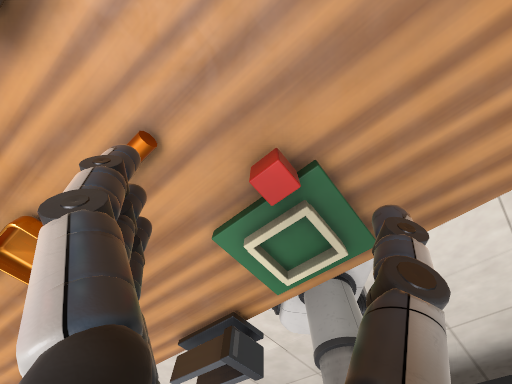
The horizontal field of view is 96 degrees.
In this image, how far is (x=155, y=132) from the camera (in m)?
0.244

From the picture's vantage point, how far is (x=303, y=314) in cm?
86.1

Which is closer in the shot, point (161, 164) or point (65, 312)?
point (65, 312)

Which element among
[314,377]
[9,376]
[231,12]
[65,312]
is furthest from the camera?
[314,377]

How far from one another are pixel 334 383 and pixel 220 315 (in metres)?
0.351

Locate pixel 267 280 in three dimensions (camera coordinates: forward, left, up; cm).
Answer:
(32.5, -1.6, -12.5)

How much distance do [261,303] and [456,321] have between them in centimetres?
220.2

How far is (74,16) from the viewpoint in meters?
0.197

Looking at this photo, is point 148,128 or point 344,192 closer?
point 148,128

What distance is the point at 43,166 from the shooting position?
26.8cm

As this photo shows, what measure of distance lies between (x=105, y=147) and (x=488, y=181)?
1.420ft

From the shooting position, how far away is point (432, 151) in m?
0.247

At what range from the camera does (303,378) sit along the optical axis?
2255mm

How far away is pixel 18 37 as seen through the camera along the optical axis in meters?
0.206

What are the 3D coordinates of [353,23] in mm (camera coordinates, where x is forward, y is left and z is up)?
(195, -83, 143)

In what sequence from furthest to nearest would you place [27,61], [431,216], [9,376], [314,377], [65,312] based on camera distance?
1. [314,377]
2. [9,376]
3. [431,216]
4. [27,61]
5. [65,312]

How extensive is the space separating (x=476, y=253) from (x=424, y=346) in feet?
6.309

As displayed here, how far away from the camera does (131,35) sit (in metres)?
0.203

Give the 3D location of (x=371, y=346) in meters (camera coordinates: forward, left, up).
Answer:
(0.063, -0.032, -0.043)

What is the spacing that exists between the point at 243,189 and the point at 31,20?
0.244 meters

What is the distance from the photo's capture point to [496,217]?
4.227 ft

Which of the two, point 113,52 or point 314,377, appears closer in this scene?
point 113,52

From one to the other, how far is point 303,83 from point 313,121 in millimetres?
38
